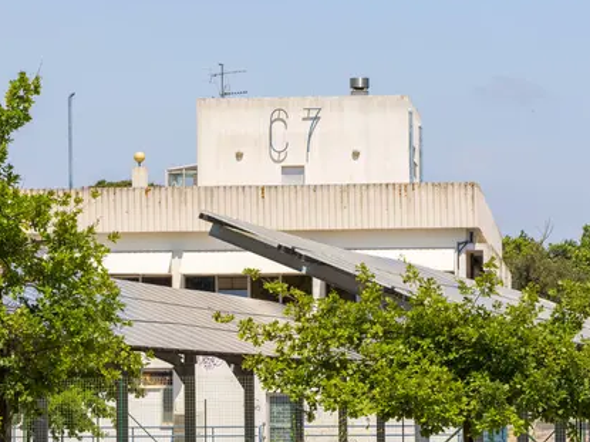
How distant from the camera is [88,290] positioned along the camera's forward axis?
85.0ft

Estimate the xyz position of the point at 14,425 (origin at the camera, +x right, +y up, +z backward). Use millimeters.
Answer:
(-5889, -4306, -35885)

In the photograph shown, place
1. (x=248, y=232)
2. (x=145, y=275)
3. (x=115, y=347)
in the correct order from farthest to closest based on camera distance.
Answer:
(x=145, y=275) > (x=248, y=232) > (x=115, y=347)

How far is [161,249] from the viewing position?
59603mm

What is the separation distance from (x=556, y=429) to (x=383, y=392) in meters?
7.58

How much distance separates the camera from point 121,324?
27.6 metres

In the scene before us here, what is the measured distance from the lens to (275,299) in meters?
61.2

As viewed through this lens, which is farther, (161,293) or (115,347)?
(161,293)

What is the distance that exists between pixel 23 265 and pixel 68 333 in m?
1.31

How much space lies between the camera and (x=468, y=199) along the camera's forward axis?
2304 inches

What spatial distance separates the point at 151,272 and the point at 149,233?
1.60 metres

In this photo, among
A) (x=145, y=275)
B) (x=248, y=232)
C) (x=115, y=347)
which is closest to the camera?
(x=115, y=347)

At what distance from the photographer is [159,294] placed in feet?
129

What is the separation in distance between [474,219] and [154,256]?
36.3 ft

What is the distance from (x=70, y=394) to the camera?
3049 cm

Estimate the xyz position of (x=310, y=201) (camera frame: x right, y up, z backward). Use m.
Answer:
(0.54, 0.69, -59.52)

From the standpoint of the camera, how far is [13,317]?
82.7ft

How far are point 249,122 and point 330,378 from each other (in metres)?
41.3

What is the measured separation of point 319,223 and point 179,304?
20.4 metres

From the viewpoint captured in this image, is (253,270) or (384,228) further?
(384,228)

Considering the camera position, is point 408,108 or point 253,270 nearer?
point 253,270

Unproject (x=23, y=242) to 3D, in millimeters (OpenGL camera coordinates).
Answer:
(-4139, -325, -26012)

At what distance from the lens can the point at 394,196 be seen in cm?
5902
